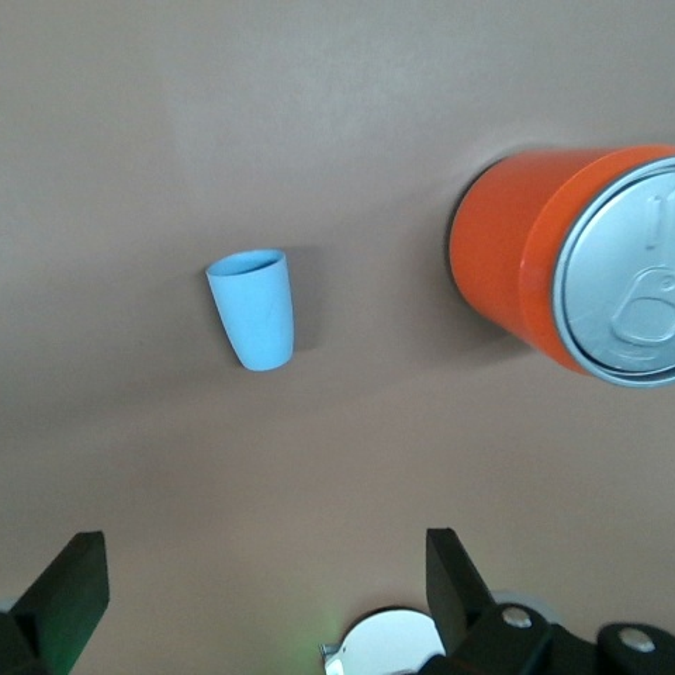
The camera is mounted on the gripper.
What vertical jog, in the gripper's frame, puts the fingertips in line with the light blue cup (cm)? Answer in a sentence.

Shift 7.4 cm up to line up.

left or right of the gripper, the light blue cup? Tell me briefly.

Should be left.

how far is the can off the gripper centerline, left or right (cm)? Tell me briefly.

Roughly 22.5 cm to the right.

What vertical jog, in the gripper's frame, puts the fingertips in line with the can (cm)? Tell me briefly.

About 9.2 cm up.

What's the depth of the can in this frame (cm)? Tell me briefly.

Estimated at 37.8 cm.

find the forward offset of the light blue cup from the fingertips along the tool axis
Use cm. Tell me briefly.

35.0 cm forward.

